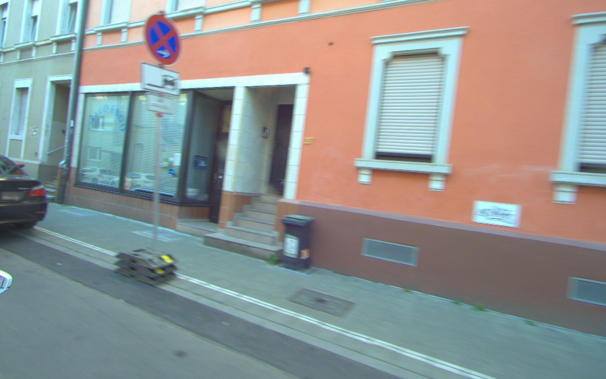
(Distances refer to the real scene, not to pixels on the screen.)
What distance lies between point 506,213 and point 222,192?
6.29 meters

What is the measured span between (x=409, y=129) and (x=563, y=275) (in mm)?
2971

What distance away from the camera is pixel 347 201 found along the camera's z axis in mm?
5709

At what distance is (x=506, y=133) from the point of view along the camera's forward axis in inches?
184

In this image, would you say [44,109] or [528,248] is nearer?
[528,248]

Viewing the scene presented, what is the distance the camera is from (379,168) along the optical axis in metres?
5.36

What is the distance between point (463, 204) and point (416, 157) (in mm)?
1040

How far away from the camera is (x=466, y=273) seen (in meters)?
4.72

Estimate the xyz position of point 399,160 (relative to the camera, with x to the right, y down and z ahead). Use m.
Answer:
(1.66, -0.63, 5.44)

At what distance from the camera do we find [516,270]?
4425mm

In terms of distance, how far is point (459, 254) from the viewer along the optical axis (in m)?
4.75

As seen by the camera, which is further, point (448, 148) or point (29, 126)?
point (29, 126)

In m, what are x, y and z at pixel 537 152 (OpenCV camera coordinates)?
(3.36, -0.63, 4.48)

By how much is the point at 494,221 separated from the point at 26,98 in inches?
604

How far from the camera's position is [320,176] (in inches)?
235

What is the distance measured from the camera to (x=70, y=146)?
9.60m

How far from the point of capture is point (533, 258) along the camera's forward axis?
4.35 metres

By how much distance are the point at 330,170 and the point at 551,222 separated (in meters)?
3.43

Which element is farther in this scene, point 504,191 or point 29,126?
point 29,126

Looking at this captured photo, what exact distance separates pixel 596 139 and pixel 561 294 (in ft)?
6.89

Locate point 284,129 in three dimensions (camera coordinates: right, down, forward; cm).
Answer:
(-49, -163, 771)
